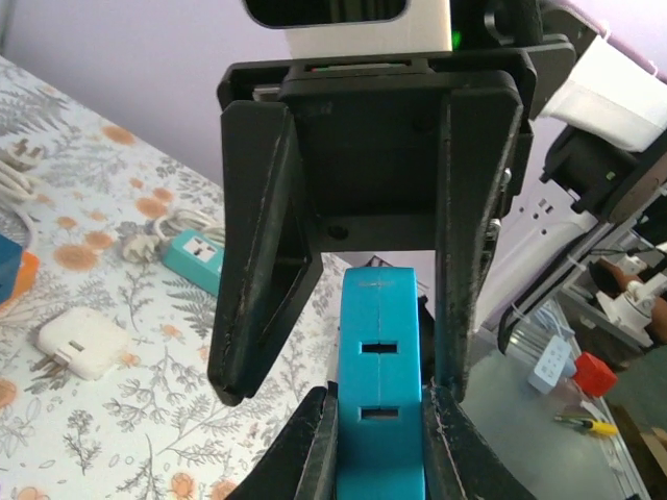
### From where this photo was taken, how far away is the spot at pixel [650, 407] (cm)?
The depth is 278.8 cm.

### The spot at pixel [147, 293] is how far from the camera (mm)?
The depth is 528 mm.

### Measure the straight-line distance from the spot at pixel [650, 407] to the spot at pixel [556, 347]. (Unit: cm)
Roughly 264.5 cm.

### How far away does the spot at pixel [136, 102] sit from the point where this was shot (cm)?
The spot at pixel [136, 102] sits about 78.0 cm away.

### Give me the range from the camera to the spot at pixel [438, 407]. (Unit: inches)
3.1 in from the camera.

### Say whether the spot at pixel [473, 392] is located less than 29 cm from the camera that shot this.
no

